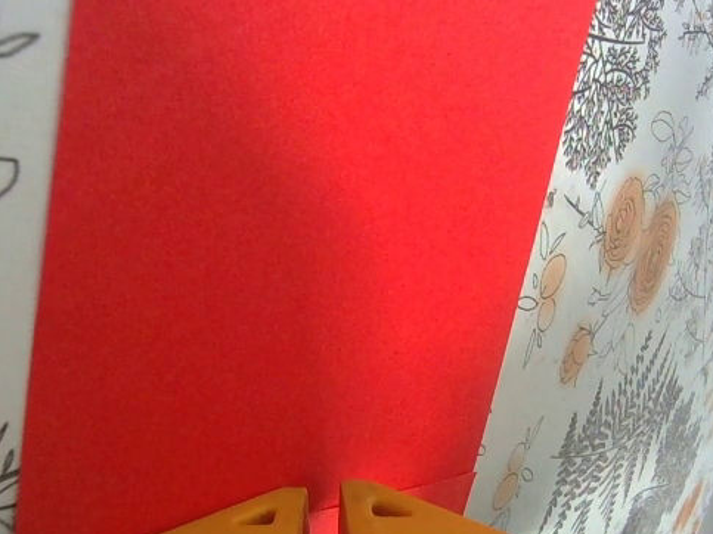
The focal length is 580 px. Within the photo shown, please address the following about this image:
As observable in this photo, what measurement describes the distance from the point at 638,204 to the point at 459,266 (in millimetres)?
93

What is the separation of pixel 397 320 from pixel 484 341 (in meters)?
0.033

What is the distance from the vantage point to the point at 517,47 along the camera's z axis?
4.19 inches

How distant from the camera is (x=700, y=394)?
0.352m

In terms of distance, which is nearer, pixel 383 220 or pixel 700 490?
pixel 383 220

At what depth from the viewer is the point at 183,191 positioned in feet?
0.209

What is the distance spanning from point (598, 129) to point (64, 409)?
0.425 ft

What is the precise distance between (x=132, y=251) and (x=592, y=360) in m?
0.160

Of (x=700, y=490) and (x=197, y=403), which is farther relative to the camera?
(x=700, y=490)

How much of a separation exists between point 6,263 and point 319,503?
6.5 cm

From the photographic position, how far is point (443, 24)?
9.0 cm

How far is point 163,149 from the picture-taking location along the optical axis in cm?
6.1

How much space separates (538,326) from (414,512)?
79 mm

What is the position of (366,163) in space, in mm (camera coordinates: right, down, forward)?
(1, -15, 85)

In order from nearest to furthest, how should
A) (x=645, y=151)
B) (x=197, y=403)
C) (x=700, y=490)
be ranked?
(x=197, y=403) < (x=645, y=151) < (x=700, y=490)

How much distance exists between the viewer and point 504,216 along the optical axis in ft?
0.386

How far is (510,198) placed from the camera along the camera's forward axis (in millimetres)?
118

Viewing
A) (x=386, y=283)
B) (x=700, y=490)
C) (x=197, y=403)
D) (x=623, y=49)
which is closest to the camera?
(x=197, y=403)

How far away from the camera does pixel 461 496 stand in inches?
5.36

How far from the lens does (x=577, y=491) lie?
0.213m

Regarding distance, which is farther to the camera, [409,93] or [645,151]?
[645,151]

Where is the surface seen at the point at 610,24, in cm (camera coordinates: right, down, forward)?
(5.5, -5.2, 13.2)

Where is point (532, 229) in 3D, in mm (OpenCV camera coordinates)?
(37, -8, 128)
